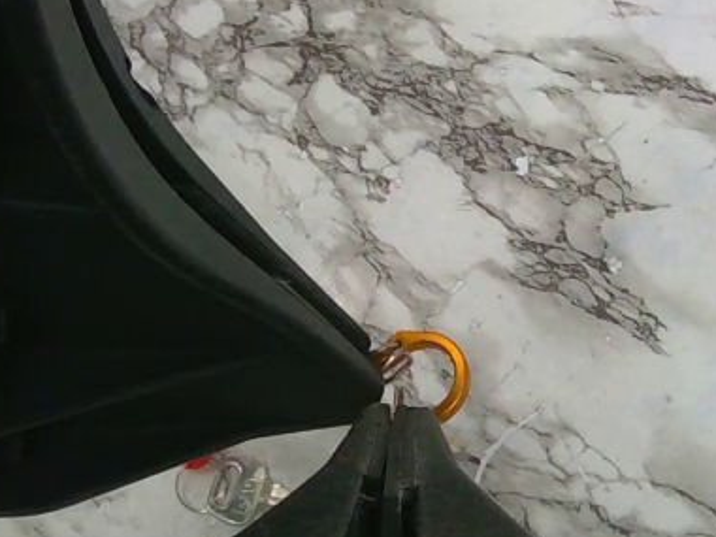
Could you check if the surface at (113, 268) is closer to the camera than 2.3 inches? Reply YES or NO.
NO
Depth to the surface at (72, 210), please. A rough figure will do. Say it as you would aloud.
four inches
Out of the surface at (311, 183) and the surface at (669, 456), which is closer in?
the surface at (669, 456)
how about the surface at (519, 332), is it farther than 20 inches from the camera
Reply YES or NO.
NO
